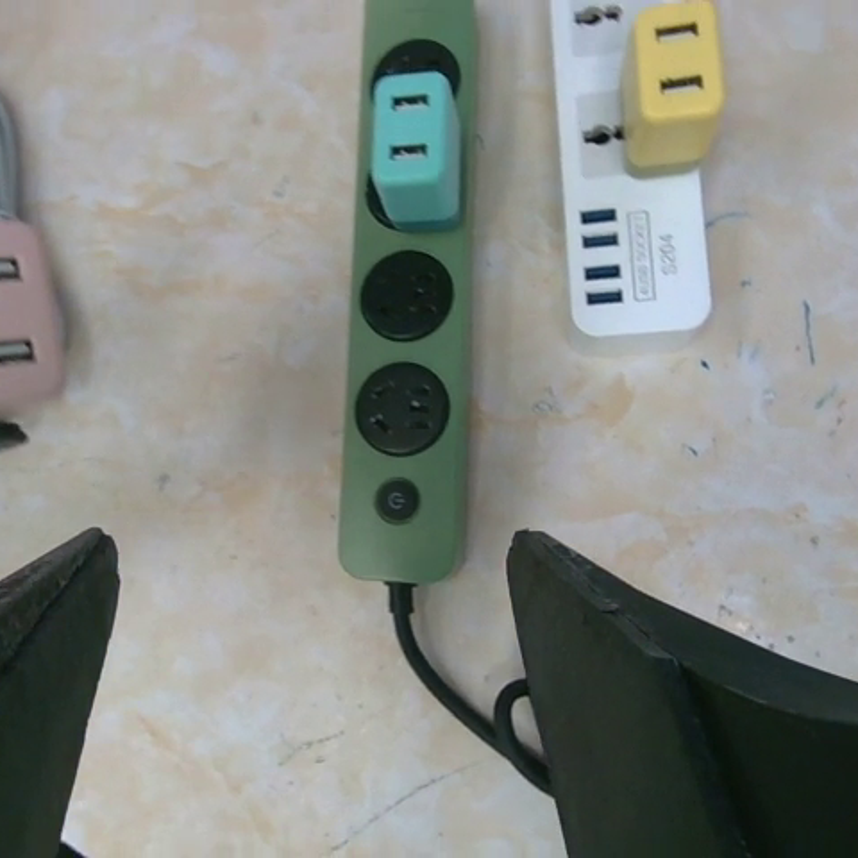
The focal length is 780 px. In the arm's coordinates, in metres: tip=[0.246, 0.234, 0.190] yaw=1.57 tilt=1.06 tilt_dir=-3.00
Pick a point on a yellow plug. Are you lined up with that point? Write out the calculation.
Yellow plug: pixel (671, 72)
Going straight down, the gripper lands at: (424, 554)
Gap right in the picture ≈ 0.089 m
Gap up in the picture ≈ 0.149 m
Picture right, in the arm's axes = (cos(yaw), sin(yaw)) = (cos(1.57), sin(1.57)) = (0.001, 1.000)
Picture up, in the arm's axes = (-sin(yaw), cos(yaw)) = (-1.000, 0.001)
Move = gap right × picture right + gap up × picture up = 0.089 × (0.001, 1.000) + 0.149 × (-1.000, 0.001) = (-0.149, 0.089) m
New position = tip + move = (0.246, 0.234) + (-0.149, 0.089) = (0.097, 0.323) m
Distance to move = √((-0.149)² + 0.089²) = 0.174 m
Lined up (within 0.02 m)? 0.174 ≥ 0.02, so no
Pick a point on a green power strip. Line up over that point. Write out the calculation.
Green power strip: pixel (413, 272)
Going straight down, the gripper lands at: (424, 554)
Gap right in the picture ≈ -0.001 m
Gap up in the picture ≈ 0.109 m
Picture right, in the arm's axes = (cos(yaw), sin(yaw)) = (cos(1.57), sin(1.57)) = (0.001, 1.000)
Picture up, in the arm's axes = (-sin(yaw), cos(yaw)) = (-1.000, 0.001)
Move = gap right × picture right + gap up × picture up = -0.001 × (0.001, 1.000) + 0.109 × (-1.000, 0.001) = (-0.109, -0.001) m
New position = tip + move = (0.246, 0.234) + (-0.109, -0.001) = (0.137, 0.233) m
Distance to move = √((-0.109)² + (-0.001)²) = 0.109 m
Lined up already (within 0.02 m)? 0.109 ≥ 0.02, so no
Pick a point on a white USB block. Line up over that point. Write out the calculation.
White USB block: pixel (635, 218)
Going straight down, the gripper lands at: (424, 554)
Gap right in the picture ≈ 0.082 m
Gap up in the picture ≈ 0.122 m
Picture right, in the arm's axes = (cos(yaw), sin(yaw)) = (cos(1.57), sin(1.57)) = (0.001, 1.000)
Picture up, in the arm's axes = (-sin(yaw), cos(yaw)) = (-1.000, 0.001)
Move = gap right × picture right + gap up × picture up = 0.082 × (0.001, 1.000) + 0.122 × (-1.000, 0.001) = (-0.122, 0.082) m
New position = tip + move = (0.246, 0.234) + (-0.122, 0.082) = (0.124, 0.316) m
Distance to move = √((-0.122)² + 0.082²) = 0.147 m
Lined up already (within 0.02 m)? 0.147 ≥ 0.02, so no
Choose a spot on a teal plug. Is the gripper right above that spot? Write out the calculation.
Teal plug: pixel (413, 147)
Going straight down, the gripper lands at: (424, 554)
Gap right in the picture ≈ 0.006 m
Gap up in the picture ≈ 0.136 m
Picture right, in the arm's axes = (cos(yaw), sin(yaw)) = (cos(1.57), sin(1.57)) = (0.001, 1.000)
Picture up, in the arm's axes = (-sin(yaw), cos(yaw)) = (-1.000, 0.001)
Move = gap right × picture right + gap up × picture up = 0.006 × (0.001, 1.000) + 0.136 × (-1.000, 0.001) = (-0.136, 0.006) m
New position = tip + move = (0.246, 0.234) + (-0.136, 0.006) = (0.110, 0.240) m
Distance to move = √((-0.136)² + 0.006²) = 0.136 m
Lined up (within 0.02 m)? 0.136 ≥ 0.02, so no
